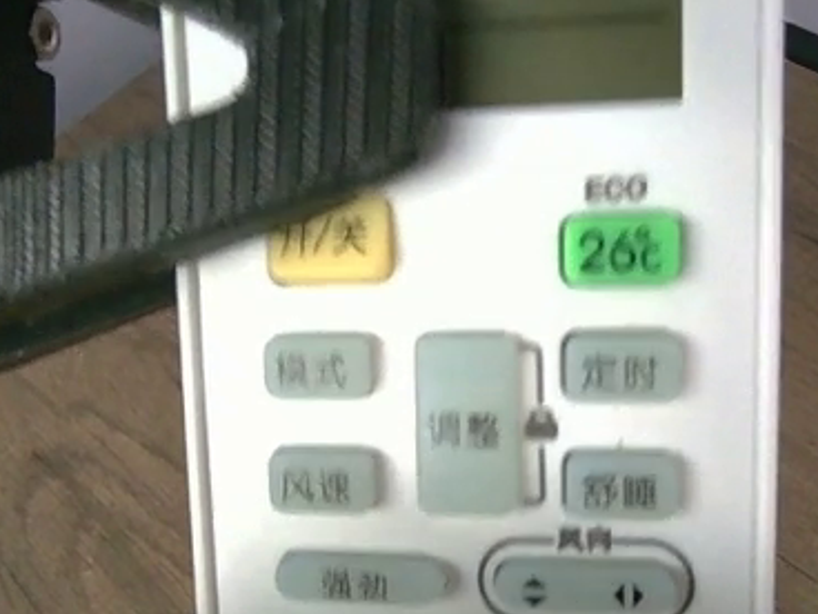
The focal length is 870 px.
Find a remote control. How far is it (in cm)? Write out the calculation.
Location: (483, 503)
Endpoints: (185, 369), (776, 369)
Size in pixels = 776 - 185 = 591 px
True size ~ 5.4 cm
Distance = focal length * true size / size in pixels = 870 * 5.4 / 591 = 7.9 cm
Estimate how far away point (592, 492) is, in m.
0.078
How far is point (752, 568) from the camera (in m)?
0.077
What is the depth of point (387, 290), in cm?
7.8
